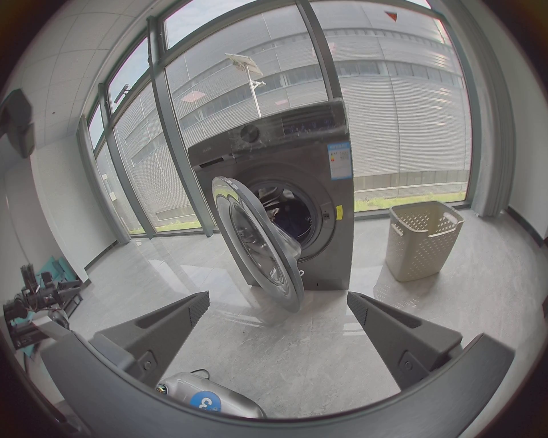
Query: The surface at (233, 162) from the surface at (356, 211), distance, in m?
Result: 1.157 m
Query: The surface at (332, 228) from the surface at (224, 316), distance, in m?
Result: 0.736 m
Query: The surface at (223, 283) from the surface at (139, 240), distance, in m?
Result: 2.558 m
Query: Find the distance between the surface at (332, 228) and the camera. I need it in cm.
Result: 52.9 cm
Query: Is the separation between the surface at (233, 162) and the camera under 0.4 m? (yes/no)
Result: no
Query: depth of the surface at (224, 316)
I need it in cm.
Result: 71.4 cm
